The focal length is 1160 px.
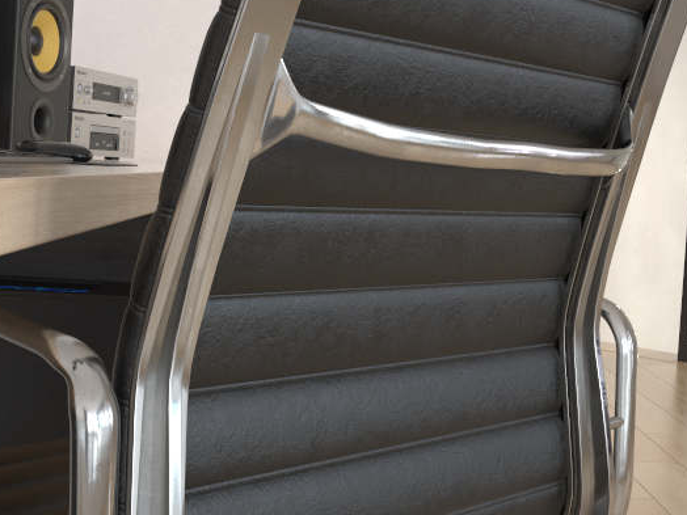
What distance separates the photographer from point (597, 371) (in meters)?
0.99

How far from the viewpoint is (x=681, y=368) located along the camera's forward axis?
4892mm

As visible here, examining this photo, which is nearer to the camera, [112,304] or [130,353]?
[130,353]

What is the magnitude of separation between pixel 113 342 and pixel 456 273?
1.21m

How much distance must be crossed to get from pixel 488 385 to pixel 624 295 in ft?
19.0

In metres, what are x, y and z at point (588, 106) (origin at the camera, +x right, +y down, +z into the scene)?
(0.19, -0.12, 0.91)

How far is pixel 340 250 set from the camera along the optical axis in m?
0.77

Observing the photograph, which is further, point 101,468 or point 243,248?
point 243,248

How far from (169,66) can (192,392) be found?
2171 millimetres

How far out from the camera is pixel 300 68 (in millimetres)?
683

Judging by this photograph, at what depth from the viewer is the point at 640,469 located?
313 centimetres

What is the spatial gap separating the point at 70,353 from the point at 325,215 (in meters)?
0.19

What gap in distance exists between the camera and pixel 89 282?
2.17 metres

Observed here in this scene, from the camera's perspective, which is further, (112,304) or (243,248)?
(112,304)

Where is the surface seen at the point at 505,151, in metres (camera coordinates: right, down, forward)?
(0.11, -0.07, 0.75)

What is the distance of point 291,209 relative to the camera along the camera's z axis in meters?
0.73

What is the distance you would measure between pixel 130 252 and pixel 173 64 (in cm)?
75

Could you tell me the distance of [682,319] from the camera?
508cm

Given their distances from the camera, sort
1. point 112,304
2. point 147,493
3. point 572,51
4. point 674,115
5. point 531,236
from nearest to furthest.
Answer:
point 147,493, point 572,51, point 531,236, point 112,304, point 674,115

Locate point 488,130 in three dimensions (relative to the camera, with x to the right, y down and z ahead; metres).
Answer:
(0.10, -0.09, 0.83)

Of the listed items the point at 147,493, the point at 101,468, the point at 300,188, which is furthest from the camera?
the point at 300,188

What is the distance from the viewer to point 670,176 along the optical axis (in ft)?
22.3

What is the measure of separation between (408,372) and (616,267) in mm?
5773
